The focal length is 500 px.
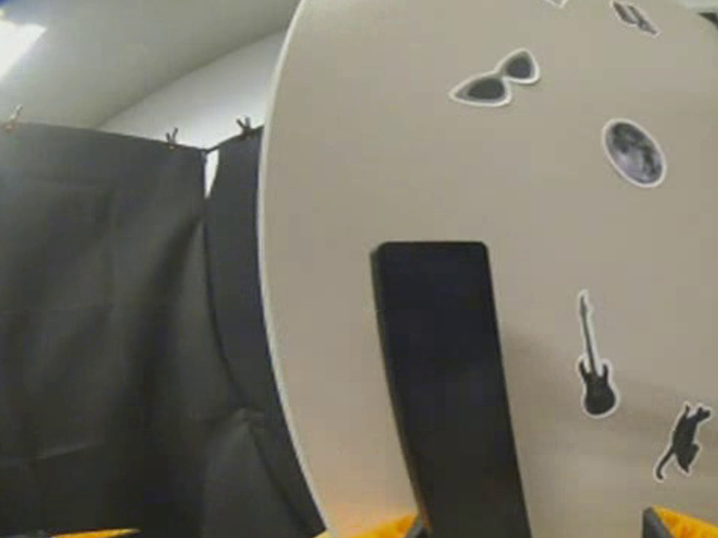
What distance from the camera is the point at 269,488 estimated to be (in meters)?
1.122

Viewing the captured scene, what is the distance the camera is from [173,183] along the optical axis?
52.28 inches

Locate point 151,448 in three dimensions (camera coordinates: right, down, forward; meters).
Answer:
(-0.614, 0.502, 1.163)

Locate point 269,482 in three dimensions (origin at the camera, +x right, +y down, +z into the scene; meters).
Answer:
(-0.273, 0.602, 1.139)

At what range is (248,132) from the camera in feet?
4.376

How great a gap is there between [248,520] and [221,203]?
0.936 m

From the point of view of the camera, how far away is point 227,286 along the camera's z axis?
125.1 cm

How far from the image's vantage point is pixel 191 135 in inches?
77.96

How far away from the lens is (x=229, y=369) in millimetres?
1211

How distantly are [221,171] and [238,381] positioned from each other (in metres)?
0.644

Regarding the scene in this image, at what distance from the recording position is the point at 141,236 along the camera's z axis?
130.4 cm

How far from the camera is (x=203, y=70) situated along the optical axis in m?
2.102

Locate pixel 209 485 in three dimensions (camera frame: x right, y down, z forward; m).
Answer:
(-0.441, 0.599, 1.114)

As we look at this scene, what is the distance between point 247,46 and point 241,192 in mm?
1252

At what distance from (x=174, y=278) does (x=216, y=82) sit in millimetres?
1284

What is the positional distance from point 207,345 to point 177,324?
0.380 feet

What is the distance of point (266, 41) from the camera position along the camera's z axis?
201.6 cm
